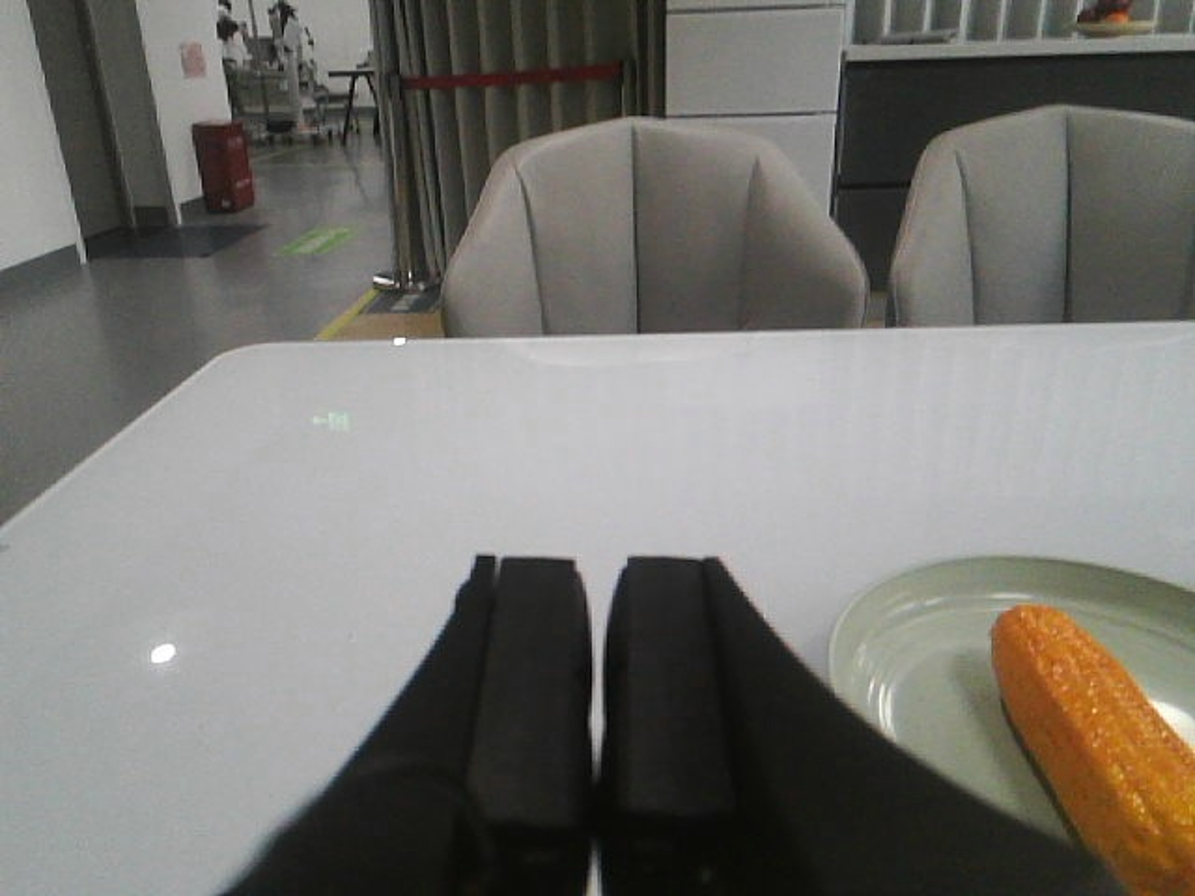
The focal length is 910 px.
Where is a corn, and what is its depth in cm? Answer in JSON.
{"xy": [1117, 770], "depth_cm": 28.8}
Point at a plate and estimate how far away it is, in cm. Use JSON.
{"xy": [910, 648], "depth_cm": 39.6}
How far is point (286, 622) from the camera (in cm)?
45.4
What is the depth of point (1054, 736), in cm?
31.5
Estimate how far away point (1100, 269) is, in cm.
111.7
